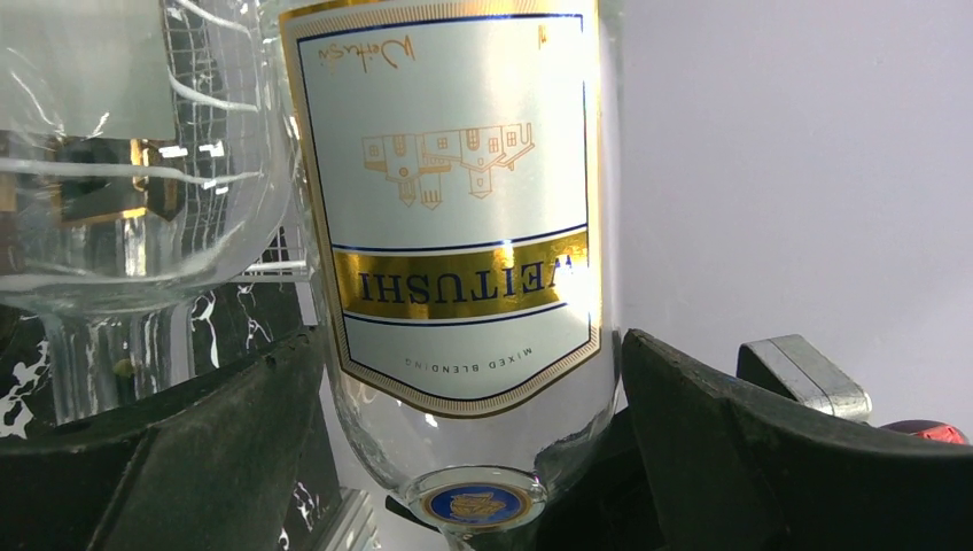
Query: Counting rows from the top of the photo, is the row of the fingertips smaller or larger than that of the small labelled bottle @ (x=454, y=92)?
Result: larger
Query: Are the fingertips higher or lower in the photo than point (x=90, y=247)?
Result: lower
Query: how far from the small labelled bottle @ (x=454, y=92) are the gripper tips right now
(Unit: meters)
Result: 0.078 m
